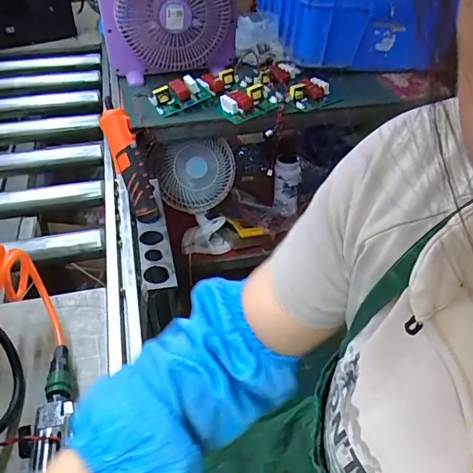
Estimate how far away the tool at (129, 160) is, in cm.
75.8
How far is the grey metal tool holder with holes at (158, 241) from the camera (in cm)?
77.1
